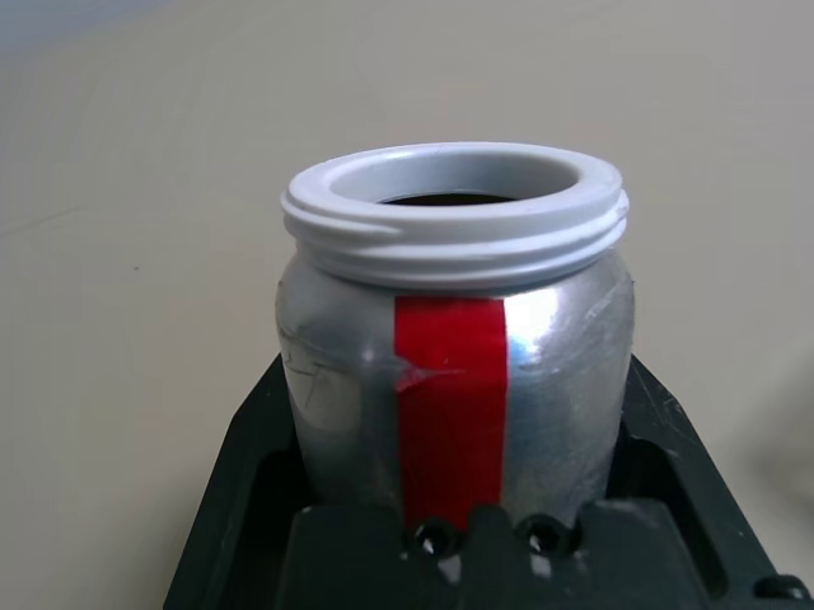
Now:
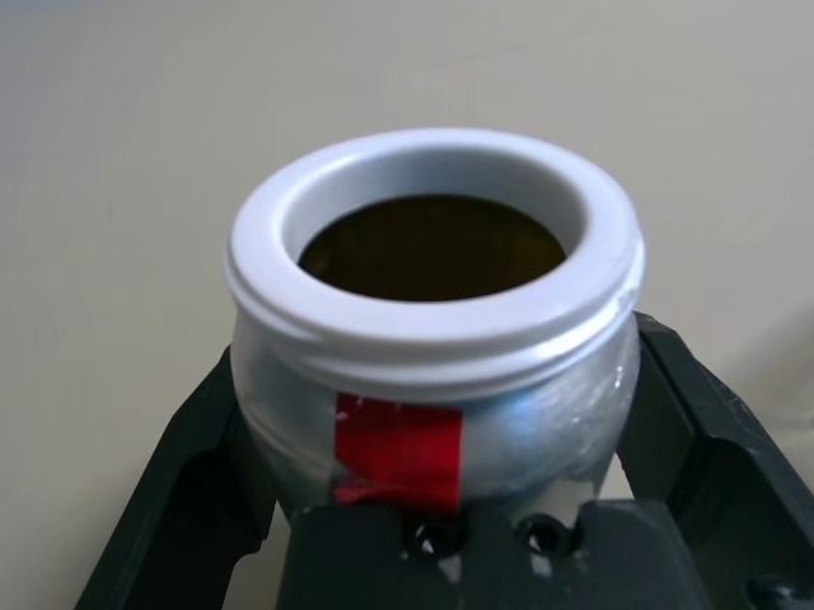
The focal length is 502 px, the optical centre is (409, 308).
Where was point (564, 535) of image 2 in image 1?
on the gripper
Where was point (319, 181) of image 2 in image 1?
moved
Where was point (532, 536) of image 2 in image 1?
on the gripper
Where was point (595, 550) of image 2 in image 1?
on the gripper
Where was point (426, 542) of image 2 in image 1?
on the gripper
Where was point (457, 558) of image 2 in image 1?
on the gripper
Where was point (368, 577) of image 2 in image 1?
on the gripper
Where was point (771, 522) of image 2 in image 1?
on the gripper
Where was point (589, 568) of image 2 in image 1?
on the gripper
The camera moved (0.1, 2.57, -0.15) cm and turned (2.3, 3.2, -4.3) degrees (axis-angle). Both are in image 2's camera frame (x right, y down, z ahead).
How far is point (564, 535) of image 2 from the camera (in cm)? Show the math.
In image 1: it moves with the camera, so can't triangulate
Depth by eye ≈ 6.3 cm
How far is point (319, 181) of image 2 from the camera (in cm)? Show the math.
In image 1: it moved, so can't triangulate
Depth by eye ≈ 8.5 cm
